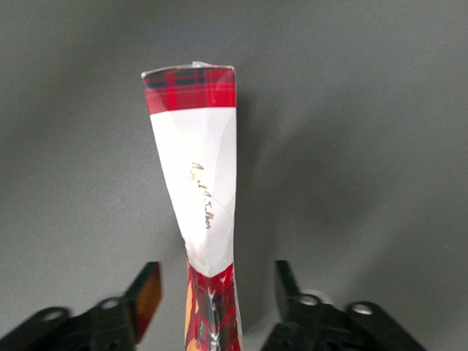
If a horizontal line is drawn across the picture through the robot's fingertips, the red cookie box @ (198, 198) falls above it.
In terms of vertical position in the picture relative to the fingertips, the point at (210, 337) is further down.
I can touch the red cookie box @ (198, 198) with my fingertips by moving 5 mm to the left, 50 mm up and 31 mm back.
